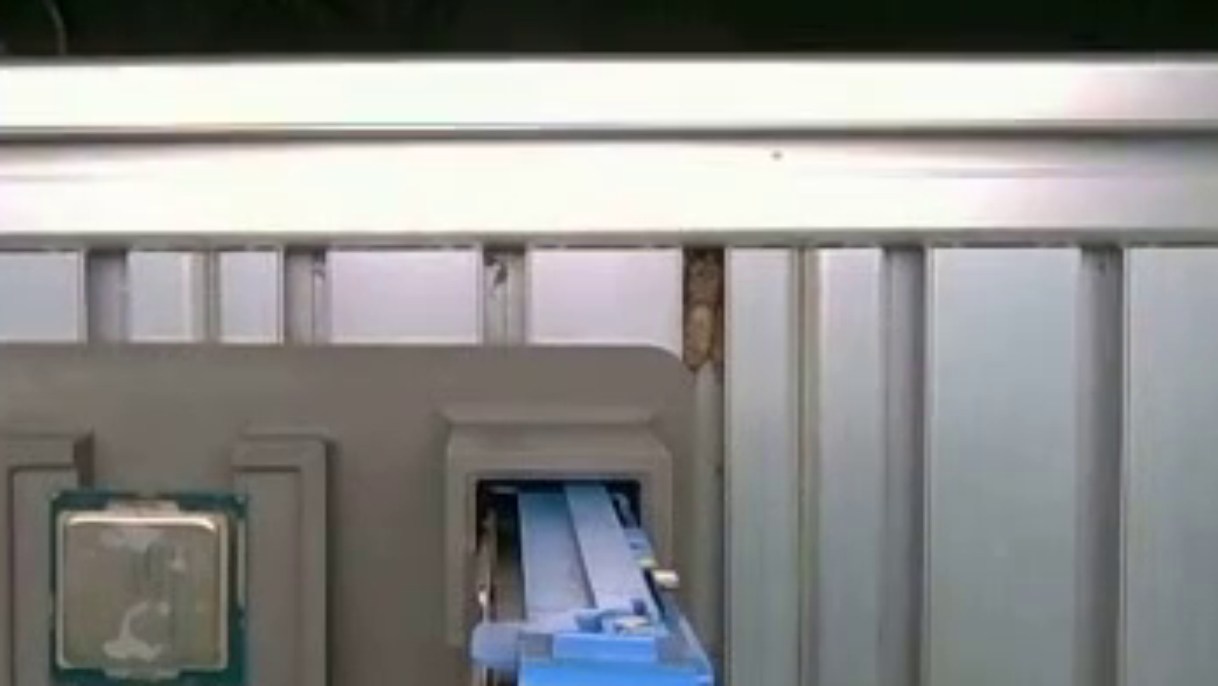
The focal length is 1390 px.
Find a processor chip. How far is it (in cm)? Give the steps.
Location: (152, 589)
Opposite edges: (50, 591), (243, 591)
Apparent size = 243 - 50 = 193 px
Actual size ≈ 3.6 cm
Depth = focal length · actual size / apparent size = 1390 · 3.6 / 193 = 25.9 cm
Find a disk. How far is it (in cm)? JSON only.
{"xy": [603, 617], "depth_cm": 16.7}
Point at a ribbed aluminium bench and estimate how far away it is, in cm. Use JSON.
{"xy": [1139, 561], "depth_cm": 28.0}
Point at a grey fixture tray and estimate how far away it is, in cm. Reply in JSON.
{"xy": [334, 407], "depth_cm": 27.1}
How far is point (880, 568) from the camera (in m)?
0.28
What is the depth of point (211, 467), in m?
0.27
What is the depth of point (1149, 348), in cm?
27.9
